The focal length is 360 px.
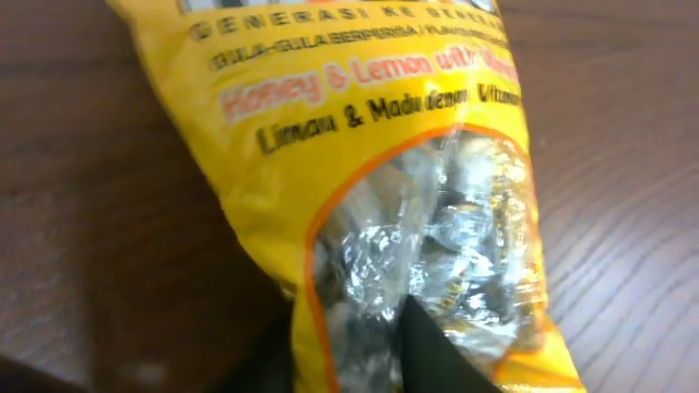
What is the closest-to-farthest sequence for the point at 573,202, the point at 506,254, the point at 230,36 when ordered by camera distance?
the point at 230,36 → the point at 506,254 → the point at 573,202

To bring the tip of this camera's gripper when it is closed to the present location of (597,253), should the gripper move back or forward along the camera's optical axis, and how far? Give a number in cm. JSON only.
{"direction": "forward", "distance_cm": 6.3}

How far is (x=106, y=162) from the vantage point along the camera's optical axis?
8.8cm

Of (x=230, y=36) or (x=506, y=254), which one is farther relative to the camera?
(x=506, y=254)

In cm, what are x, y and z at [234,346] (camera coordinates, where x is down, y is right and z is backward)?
(4.2, -3.1, -9.8)

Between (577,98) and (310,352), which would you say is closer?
(310,352)

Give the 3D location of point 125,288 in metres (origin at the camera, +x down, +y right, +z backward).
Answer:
(0.024, -0.056, -0.089)

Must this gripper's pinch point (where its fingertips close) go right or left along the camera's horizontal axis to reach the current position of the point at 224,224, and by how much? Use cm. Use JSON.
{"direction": "left", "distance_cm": 3.4}

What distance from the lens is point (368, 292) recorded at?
75 millimetres

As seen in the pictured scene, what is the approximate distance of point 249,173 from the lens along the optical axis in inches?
2.72

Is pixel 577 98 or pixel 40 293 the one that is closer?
pixel 40 293

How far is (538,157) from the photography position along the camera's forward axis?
147mm

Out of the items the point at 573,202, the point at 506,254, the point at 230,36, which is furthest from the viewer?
the point at 573,202

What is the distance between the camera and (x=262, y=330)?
0.101 m

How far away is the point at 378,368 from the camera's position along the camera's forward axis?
77mm

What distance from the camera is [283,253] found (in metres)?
0.071

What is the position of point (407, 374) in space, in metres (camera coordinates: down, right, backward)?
(0.039, 0.013, -0.076)

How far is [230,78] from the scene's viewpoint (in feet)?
0.223

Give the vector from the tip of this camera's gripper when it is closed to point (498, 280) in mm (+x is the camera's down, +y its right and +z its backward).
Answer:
(-11, 42, -3)

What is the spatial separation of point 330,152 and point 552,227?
12.1 cm

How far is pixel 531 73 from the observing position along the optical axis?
0.148m

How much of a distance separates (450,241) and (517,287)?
2.8 cm

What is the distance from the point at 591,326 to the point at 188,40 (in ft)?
0.608

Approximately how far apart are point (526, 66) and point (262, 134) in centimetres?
12.9

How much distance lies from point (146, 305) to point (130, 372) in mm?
17

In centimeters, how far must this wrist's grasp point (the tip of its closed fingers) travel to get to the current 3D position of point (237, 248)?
3.7

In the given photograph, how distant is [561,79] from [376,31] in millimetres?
122
